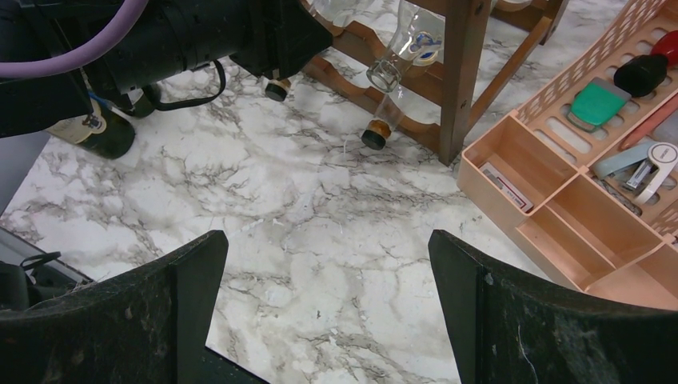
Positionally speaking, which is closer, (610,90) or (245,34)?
(245,34)

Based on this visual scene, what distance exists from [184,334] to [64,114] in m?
0.197

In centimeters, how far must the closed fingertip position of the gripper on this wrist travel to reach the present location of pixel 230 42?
19.7

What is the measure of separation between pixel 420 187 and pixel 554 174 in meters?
0.142

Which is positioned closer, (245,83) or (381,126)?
(381,126)

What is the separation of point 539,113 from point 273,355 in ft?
1.382

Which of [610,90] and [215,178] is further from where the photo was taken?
[215,178]

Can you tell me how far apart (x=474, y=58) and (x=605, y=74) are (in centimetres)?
26.0

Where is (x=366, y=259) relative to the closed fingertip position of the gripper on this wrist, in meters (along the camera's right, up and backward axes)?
(0.036, -0.059, -0.264)

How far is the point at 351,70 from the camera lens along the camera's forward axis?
49.9 cm

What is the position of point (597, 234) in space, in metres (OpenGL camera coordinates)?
(0.260, -0.041, -0.348)

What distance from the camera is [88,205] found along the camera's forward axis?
545mm

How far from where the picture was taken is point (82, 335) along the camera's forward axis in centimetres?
6.6

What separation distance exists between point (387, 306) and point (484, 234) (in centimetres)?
13.6

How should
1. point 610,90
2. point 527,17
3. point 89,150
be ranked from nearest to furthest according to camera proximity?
point 610,90, point 527,17, point 89,150

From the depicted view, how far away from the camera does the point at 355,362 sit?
0.382 m

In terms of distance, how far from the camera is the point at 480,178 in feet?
1.091

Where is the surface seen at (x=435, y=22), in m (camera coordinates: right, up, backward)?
(0.083, 0.150, -0.301)

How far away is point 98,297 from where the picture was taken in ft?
0.260

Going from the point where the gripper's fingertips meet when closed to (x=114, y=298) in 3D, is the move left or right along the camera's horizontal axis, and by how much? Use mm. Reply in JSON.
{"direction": "left", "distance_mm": 47}

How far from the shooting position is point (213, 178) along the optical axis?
1.645 ft

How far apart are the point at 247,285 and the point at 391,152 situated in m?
0.250

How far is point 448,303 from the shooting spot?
0.407 ft

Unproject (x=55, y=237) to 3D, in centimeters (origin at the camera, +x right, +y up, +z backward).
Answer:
(-45.1, -6.8, -54.1)

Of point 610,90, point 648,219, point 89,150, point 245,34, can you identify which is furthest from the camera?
point 89,150

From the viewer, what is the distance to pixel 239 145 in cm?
50.7

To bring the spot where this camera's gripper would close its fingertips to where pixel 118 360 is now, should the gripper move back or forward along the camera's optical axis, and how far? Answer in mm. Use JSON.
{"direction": "back", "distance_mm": 73}
